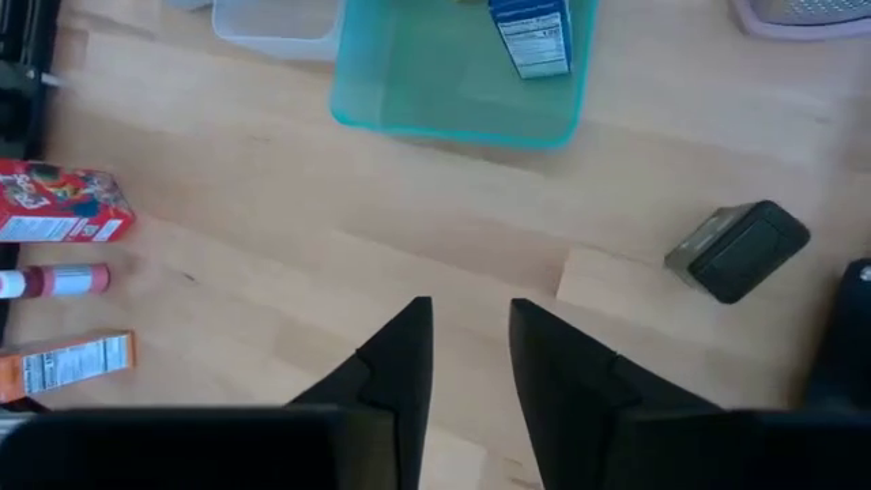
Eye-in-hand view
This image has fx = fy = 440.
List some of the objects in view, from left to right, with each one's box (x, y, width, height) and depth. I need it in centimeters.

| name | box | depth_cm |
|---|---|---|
| red food box | [0, 159, 135, 83] | 42.2 |
| orange box | [0, 329, 135, 74] | 41.2 |
| pink bottle | [0, 264, 110, 34] | 45.5 |
| clear plastic container | [212, 0, 132, 60] | 43.6 |
| teal plastic bin | [331, 0, 266, 148] | 38.5 |
| blue box | [489, 0, 84, 79] | 27.4 |
| black plastic object | [665, 200, 145, 104] | 24.3 |
| black plastic object | [803, 259, 68, 152] | 27.3 |

